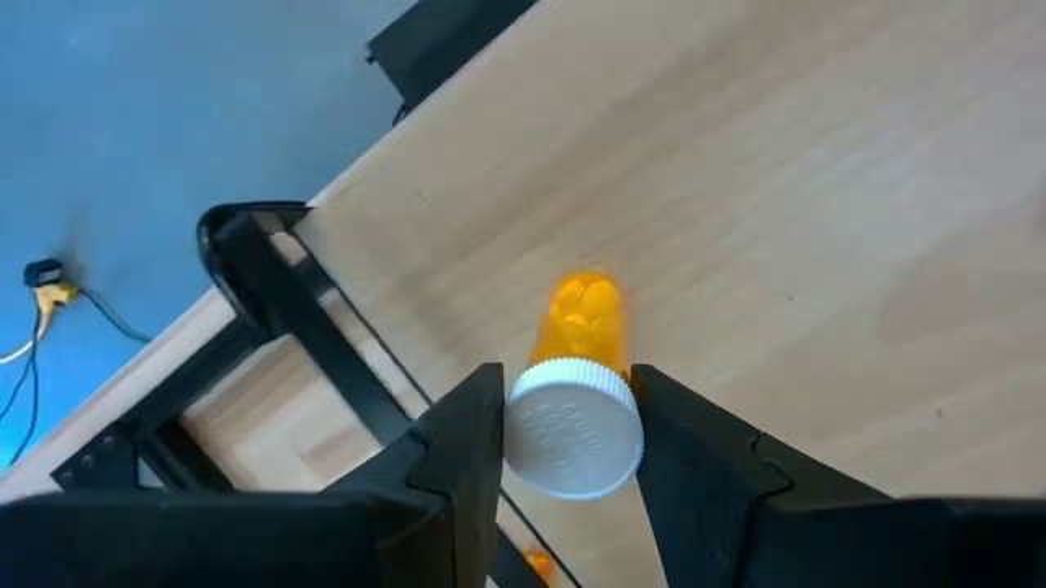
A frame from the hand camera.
**Wider than 40 millimeters? I mean the orange bottle. Reply YES or NO.**
NO

**Depth estimate for the shelf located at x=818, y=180, please. Report lengths in millimeters.**
143

**I'd like the distance from the camera to the orange bottle. Report lengths in millimeters.**
92

**From the orange bottle located at x=576, y=368, how far is the shelf in millimeters?**
98

